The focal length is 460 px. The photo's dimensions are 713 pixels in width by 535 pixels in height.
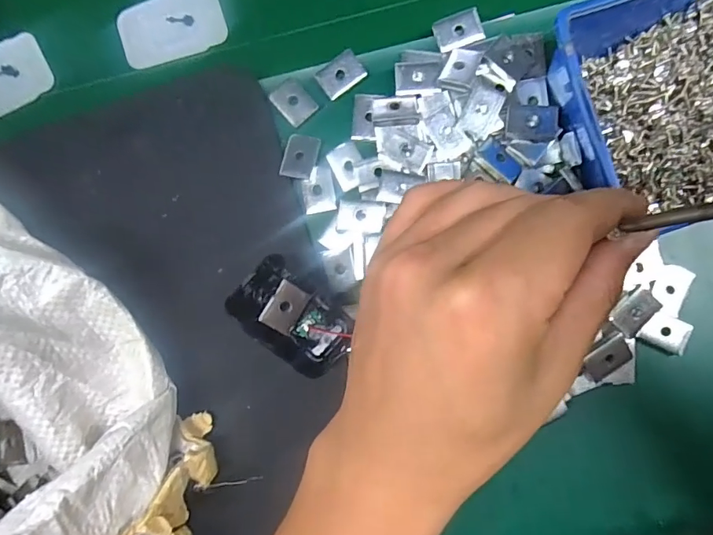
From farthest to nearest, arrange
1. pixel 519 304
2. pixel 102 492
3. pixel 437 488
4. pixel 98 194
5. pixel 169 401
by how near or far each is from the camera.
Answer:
pixel 98 194 > pixel 169 401 > pixel 102 492 > pixel 437 488 > pixel 519 304

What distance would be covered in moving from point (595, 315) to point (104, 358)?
248mm

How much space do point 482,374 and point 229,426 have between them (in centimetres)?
21.6

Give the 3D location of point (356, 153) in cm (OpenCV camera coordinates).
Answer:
(0.0, -7.1, 28.8)

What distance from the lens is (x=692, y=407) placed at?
0.28 meters

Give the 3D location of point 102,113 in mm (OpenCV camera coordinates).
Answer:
(-162, -98, 301)

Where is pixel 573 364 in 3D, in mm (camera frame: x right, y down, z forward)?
(70, 31, 148)

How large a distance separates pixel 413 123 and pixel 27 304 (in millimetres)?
229

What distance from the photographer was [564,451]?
0.28m

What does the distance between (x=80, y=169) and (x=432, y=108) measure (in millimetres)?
223

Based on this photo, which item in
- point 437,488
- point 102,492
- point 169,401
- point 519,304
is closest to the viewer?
point 519,304

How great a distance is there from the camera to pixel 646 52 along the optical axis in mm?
259

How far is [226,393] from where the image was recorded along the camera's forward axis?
0.29 meters

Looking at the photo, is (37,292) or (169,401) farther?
(169,401)

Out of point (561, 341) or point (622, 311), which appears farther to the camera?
point (622, 311)

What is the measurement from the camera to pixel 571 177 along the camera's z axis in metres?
0.27

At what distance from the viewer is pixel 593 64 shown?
267mm

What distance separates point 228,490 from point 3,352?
152mm

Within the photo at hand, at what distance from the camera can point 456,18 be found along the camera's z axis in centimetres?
28.6

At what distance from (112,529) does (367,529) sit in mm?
161

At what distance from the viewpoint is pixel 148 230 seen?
0.963ft

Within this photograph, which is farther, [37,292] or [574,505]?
[574,505]

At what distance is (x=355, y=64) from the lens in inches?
11.37
